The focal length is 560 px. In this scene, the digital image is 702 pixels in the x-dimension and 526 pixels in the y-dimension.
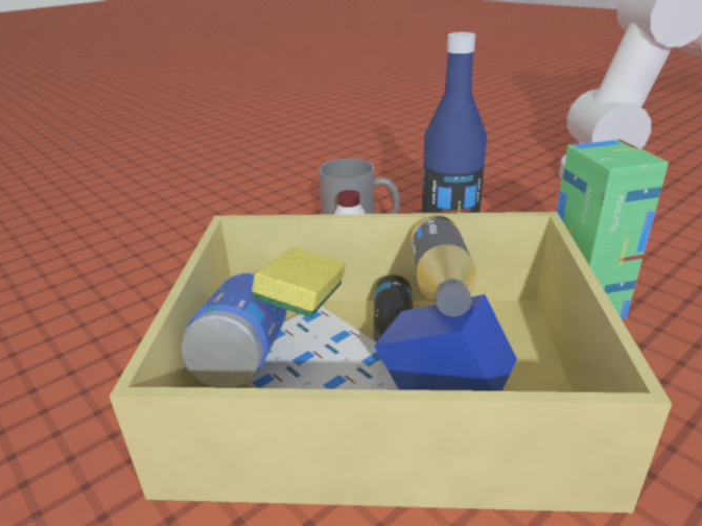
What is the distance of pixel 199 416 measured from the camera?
41.7cm

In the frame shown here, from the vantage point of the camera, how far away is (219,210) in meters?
0.961

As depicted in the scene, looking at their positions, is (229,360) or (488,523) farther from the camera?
(229,360)

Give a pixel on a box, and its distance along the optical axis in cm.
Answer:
(611,210), 57.6 cm

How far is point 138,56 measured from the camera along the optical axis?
2222 mm

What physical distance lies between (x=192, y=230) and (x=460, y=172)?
454 mm

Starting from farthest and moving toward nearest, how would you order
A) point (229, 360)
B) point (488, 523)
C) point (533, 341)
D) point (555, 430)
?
point (533, 341) > point (229, 360) > point (488, 523) > point (555, 430)

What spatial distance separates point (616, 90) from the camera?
2.980 feet

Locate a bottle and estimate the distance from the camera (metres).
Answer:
(443, 264), 0.501 metres

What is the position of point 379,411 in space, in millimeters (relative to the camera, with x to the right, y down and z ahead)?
(21, 108, 404)

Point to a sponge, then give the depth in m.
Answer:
(298,281), 0.537 m

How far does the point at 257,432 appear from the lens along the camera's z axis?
1.387ft

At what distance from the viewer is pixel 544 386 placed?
0.567 meters

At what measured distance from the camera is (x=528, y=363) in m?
0.597

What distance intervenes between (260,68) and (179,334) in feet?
5.286

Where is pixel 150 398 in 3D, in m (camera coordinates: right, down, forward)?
(-0.147, 0.100, 0.410)

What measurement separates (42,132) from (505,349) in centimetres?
134.5

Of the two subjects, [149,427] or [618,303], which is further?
[618,303]

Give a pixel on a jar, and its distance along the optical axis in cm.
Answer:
(231, 334), 50.0 cm

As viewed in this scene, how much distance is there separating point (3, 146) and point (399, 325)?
1.213 m

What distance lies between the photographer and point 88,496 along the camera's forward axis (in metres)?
0.478
